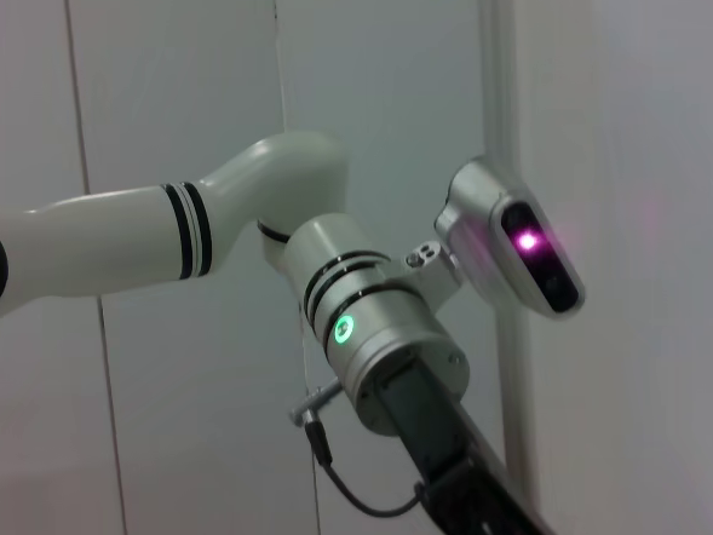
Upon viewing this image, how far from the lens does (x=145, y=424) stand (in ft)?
4.321

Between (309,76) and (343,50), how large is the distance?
6.0cm

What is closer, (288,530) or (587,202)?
(587,202)

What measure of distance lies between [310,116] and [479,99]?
0.240 meters

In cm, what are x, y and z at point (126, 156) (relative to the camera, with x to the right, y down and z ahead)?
(-34.3, -16.6, 110.1)

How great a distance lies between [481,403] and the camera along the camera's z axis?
1.135m

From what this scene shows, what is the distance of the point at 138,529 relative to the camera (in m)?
1.338

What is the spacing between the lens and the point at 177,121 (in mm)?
1089

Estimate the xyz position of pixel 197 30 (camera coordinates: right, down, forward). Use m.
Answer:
(-0.227, -0.339, 1.055)

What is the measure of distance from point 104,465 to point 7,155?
1.853ft

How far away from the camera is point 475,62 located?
1005mm

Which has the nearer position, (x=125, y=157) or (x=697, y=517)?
(x=697, y=517)

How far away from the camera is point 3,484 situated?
130.7 centimetres

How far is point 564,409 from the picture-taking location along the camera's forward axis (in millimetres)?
928

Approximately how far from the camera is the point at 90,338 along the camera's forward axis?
128.6cm

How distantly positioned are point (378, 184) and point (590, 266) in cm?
35.7

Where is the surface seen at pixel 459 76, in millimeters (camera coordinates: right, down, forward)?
(142, -263, 1011)

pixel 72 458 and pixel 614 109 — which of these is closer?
pixel 614 109

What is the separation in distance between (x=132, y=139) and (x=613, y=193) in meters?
0.700

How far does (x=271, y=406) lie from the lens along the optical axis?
1317mm

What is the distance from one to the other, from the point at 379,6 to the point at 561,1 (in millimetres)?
302
